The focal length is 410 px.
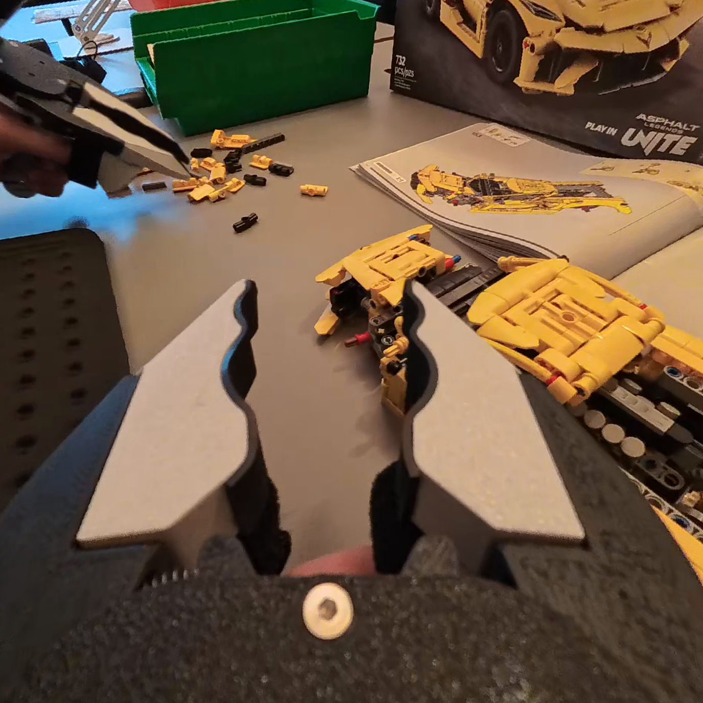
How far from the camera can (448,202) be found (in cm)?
36.7

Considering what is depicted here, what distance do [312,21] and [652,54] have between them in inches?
13.85

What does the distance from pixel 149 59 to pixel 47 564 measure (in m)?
0.722

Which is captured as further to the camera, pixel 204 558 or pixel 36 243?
pixel 36 243

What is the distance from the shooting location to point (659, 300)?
26.4cm

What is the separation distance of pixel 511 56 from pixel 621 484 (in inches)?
20.25

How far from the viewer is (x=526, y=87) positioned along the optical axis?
1.442ft

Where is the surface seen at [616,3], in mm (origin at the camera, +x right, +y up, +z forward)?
(231, 306, 353)

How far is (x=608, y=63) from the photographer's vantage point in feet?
1.244

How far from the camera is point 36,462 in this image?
18.9 centimetres

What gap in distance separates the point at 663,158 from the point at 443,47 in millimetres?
279

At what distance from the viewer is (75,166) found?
1.087 ft

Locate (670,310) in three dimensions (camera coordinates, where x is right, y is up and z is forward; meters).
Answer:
(0.193, 0.026, 0.258)

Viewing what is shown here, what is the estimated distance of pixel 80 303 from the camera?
26.5 cm

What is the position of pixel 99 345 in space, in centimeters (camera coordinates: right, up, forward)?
(-15.4, 0.4, 24.4)

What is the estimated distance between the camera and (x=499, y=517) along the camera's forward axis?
2.61 inches

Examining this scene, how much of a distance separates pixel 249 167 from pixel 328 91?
0.198 metres

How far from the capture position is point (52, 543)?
2.38 inches

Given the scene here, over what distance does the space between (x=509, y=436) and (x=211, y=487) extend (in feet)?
0.179
